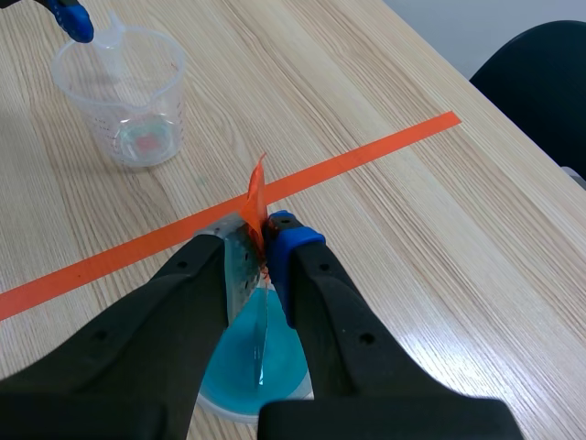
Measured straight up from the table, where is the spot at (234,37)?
~0.000 meters
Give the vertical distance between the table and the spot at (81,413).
~0.231 meters
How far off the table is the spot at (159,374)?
~0.202 meters
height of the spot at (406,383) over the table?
~0.225 meters
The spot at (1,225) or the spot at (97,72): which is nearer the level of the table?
the spot at (1,225)
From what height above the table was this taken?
~0.284 meters
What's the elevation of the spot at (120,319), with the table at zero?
~0.211 meters
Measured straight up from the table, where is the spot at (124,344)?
~0.215 meters
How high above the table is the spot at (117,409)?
~0.231 meters
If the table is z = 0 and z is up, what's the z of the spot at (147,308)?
~0.209 meters
